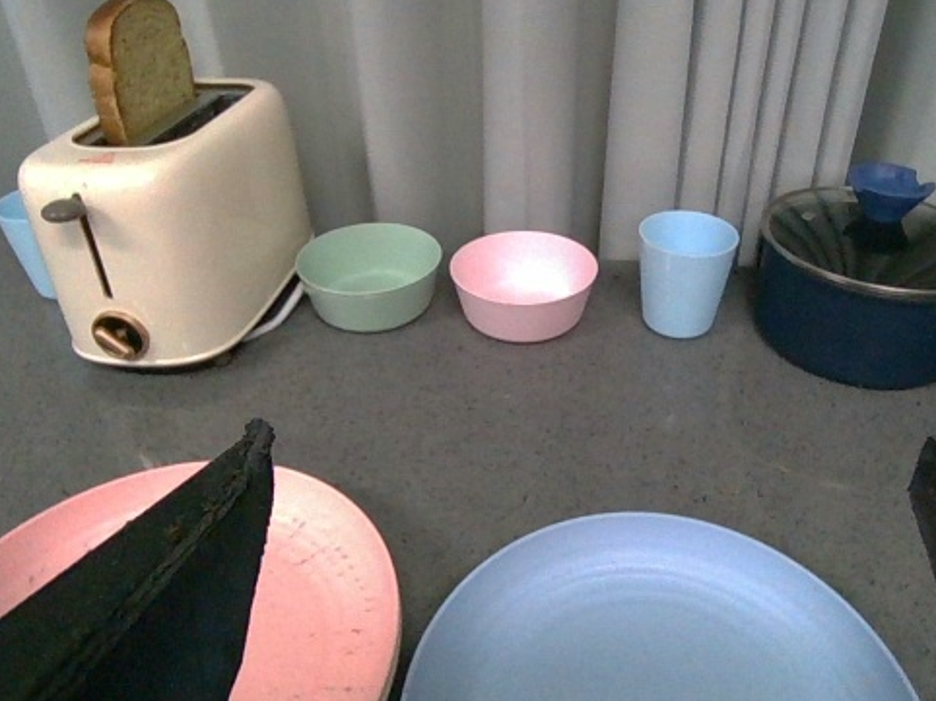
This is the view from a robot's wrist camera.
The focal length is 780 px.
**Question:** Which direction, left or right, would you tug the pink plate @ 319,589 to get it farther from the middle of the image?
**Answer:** left

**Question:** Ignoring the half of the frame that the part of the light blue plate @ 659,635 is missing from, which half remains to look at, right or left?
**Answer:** right

